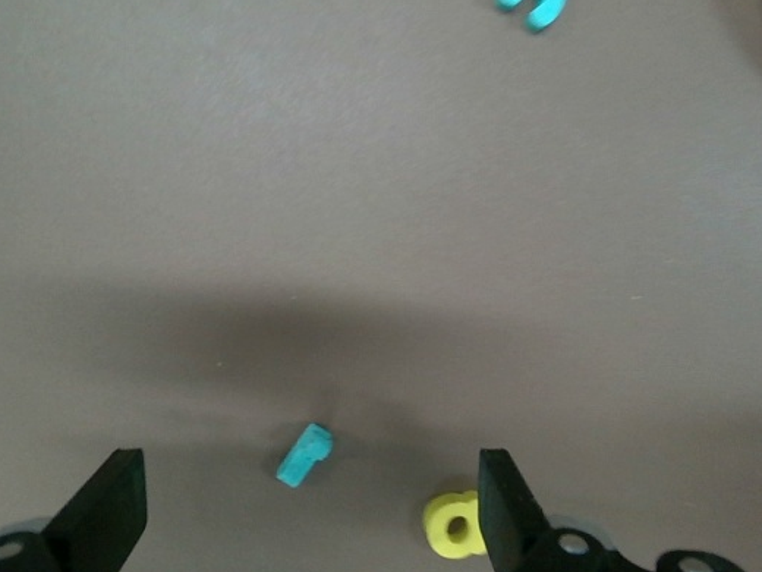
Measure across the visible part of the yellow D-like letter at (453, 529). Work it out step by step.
Actual size ≈ 2.7 cm
Opposite edges: (447, 493), (458, 558)
Apparent size = √((458 − 447)² + (558 − 493)²) = 66 px
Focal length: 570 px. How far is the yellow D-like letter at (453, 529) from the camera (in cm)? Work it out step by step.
Depth = focal length × actual size ÷ apparent size = 570 × 2.7 ÷ 66 = 23.3 cm
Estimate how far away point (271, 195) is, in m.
0.215
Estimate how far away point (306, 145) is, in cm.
21.5
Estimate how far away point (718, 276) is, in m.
0.242
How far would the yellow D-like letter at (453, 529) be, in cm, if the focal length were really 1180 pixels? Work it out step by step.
Depth = focal length × actual size ÷ apparent size = 1180 × 2.7 ÷ 66 = 48.3 cm
